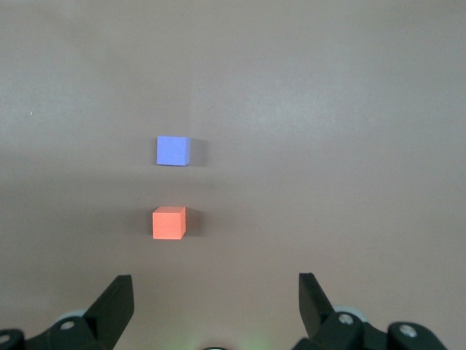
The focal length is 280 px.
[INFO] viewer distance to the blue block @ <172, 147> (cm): 60.2
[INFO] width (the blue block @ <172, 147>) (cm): 6.8
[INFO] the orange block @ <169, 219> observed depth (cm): 62.4
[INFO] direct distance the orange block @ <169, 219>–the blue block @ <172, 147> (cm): 15.8
